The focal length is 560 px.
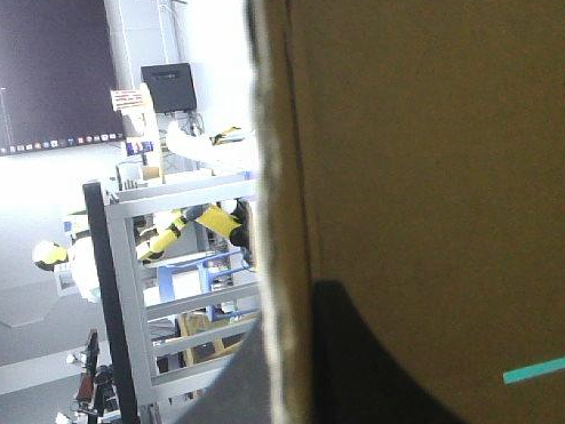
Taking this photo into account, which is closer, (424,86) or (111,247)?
(424,86)

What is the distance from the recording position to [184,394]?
186.1 centimetres

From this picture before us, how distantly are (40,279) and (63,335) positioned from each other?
613mm

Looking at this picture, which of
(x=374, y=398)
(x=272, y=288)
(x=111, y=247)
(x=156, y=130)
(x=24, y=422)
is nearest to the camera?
(x=374, y=398)

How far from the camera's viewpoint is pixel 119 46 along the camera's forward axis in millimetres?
5442

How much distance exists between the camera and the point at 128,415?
1.673m

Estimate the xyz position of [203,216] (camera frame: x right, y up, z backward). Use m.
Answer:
(-0.487, -0.027, -3.499)

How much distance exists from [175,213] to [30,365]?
3204 millimetres

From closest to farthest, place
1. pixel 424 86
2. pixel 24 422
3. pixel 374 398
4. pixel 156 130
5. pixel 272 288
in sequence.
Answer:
pixel 374 398 < pixel 272 288 < pixel 424 86 < pixel 156 130 < pixel 24 422

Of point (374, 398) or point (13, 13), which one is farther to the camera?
point (13, 13)

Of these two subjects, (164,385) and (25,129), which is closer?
(164,385)

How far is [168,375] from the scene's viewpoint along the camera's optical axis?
1783 millimetres

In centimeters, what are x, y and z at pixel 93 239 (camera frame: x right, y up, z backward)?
(-51.4, -7.3, -157.1)

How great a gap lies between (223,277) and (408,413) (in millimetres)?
4500

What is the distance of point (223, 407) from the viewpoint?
0.075m

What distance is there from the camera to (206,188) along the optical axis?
5.989ft

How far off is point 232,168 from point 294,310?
2243 mm

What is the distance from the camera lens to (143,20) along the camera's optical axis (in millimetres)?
5446

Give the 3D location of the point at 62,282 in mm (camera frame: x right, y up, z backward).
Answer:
(-970, -310, -2574)

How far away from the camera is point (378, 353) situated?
0.088 m

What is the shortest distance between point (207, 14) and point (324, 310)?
4777mm

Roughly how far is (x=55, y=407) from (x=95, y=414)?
11.867 feet

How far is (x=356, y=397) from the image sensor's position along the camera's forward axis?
0.251 feet
